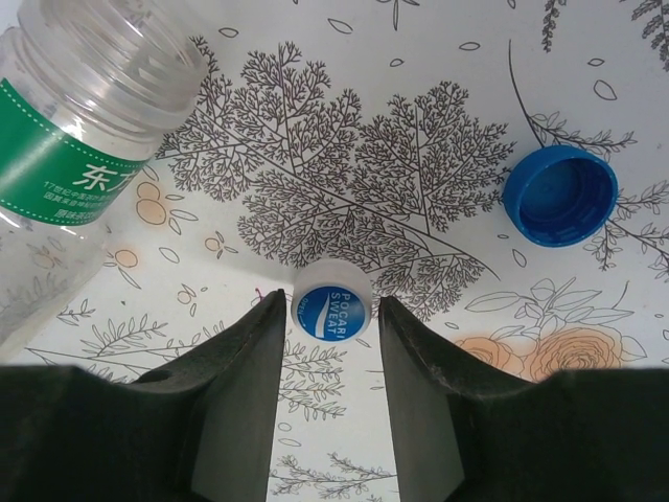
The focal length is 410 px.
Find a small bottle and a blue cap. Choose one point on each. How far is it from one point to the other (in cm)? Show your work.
Small bottle: pixel (330, 311), depth: about 13.8 cm
Blue cap: pixel (560, 192), depth: about 13.6 cm
Offset in the image plane: about 8.6 cm
Depth offset = 13.8 - 13.6 = 0.2 cm
Total distance = sqrt(offset in the image plane^2 + depth offset^2) = sqrt(8.6^2 + 0.2^2) = 8.6 cm
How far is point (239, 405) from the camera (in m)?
0.08
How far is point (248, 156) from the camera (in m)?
0.14
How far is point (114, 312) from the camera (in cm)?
17.1
